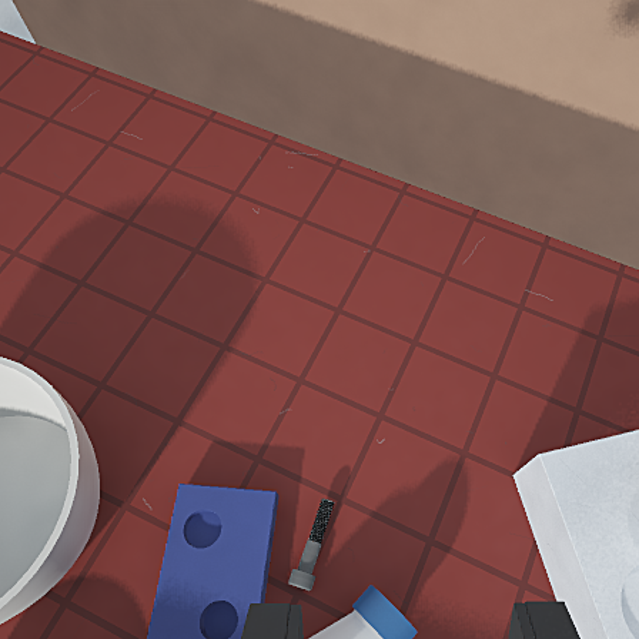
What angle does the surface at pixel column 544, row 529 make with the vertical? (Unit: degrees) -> Approx. 0 deg
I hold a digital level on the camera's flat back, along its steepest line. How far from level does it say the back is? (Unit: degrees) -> Approx. 27 deg
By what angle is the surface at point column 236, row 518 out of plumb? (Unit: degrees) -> Approx. 90 deg
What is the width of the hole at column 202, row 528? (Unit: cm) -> Approx. 2cm
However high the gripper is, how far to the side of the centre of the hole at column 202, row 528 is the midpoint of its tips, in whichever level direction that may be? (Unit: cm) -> Approx. 10cm
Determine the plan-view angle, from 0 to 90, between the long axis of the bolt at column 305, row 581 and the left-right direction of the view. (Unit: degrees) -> Approx. 71 deg
